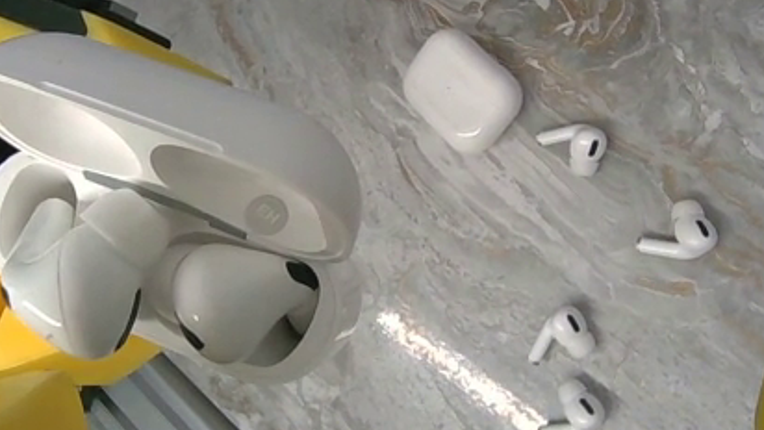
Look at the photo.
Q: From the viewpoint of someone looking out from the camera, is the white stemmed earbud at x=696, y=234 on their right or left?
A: right
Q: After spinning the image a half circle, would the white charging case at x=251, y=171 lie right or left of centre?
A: right
